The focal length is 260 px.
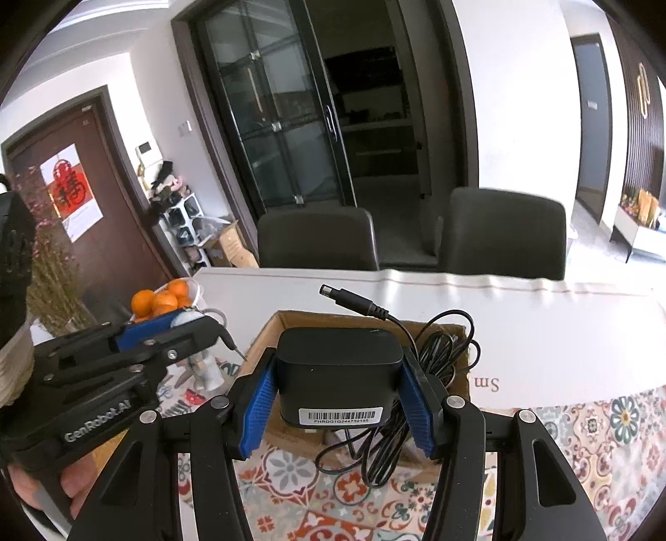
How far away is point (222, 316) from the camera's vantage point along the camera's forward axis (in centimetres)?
58.8

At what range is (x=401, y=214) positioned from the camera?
224.6 cm

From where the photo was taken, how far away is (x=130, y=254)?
1.550m

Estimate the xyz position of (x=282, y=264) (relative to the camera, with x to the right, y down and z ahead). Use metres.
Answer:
(-0.157, -0.063, 0.733)

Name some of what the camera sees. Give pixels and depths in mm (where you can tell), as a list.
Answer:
- black power adapter (339, 375): 97 mm
- patterned tablecloth (604, 437)

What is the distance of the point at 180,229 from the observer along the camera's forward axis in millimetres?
1687

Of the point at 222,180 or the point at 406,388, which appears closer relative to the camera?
the point at 406,388

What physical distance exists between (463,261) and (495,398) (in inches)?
17.40

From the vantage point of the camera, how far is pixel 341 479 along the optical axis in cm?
27.5

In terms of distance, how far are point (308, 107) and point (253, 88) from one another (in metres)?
0.393

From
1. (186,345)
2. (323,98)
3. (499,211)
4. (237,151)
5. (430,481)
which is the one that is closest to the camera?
(186,345)

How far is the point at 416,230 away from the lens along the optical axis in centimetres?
198.9

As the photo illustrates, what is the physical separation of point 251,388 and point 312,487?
301 mm

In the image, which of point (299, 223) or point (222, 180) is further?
point (222, 180)

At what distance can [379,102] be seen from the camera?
2613 mm

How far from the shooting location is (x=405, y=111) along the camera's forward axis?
2.584 metres

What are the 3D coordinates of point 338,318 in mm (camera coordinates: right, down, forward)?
(2, 38, 296)

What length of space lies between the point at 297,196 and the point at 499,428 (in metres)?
1.708
